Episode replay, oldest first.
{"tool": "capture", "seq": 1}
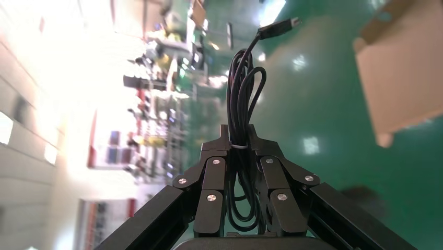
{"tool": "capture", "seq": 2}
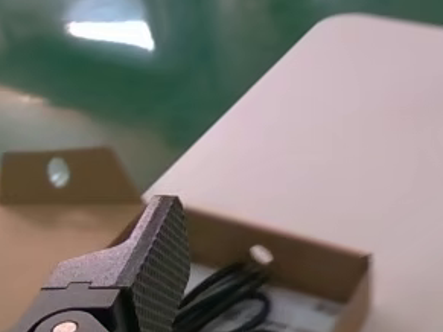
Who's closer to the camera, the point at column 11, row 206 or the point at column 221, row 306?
the point at column 221, row 306
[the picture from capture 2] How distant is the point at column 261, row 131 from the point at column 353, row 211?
6.2 inches
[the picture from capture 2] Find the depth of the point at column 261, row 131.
27.0 inches
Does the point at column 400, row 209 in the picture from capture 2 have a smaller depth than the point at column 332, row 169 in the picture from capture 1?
yes
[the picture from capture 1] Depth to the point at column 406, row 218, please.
18.9 inches
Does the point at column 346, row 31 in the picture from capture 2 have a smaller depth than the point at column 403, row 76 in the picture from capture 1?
no
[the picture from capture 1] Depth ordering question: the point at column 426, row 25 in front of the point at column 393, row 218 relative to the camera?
yes
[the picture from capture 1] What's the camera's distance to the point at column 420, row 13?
16.9 inches
